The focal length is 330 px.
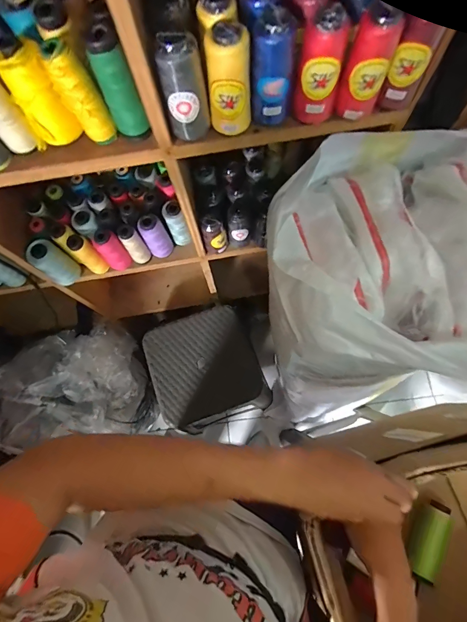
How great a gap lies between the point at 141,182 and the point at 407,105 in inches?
19.31

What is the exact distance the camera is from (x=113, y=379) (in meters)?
0.937

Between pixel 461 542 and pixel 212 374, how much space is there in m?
0.589

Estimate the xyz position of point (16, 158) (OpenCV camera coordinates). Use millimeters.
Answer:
(-285, -201, 430)

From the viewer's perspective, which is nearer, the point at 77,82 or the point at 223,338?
the point at 77,82

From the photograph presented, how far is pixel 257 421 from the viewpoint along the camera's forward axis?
126.6cm

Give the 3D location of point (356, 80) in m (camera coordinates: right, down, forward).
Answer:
(0.139, -0.261, 0.367)

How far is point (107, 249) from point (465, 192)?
24.55 inches

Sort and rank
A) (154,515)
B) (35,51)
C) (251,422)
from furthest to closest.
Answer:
(251,422) → (154,515) → (35,51)

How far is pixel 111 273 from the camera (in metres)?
0.726

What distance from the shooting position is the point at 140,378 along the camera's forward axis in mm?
1101

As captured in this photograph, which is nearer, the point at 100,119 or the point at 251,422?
the point at 100,119

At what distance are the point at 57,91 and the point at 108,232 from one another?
275 millimetres

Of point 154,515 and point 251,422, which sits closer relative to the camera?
point 154,515

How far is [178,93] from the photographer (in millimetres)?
357

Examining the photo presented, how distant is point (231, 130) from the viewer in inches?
16.39

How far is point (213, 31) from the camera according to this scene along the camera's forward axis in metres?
0.324

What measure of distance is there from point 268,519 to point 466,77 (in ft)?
2.269

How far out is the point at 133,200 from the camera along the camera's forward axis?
0.655 metres

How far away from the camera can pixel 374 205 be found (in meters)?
0.495

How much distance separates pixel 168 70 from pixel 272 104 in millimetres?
126

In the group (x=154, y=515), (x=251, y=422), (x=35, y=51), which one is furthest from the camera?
(x=251, y=422)

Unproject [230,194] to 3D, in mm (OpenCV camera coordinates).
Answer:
(-6, -234, 656)
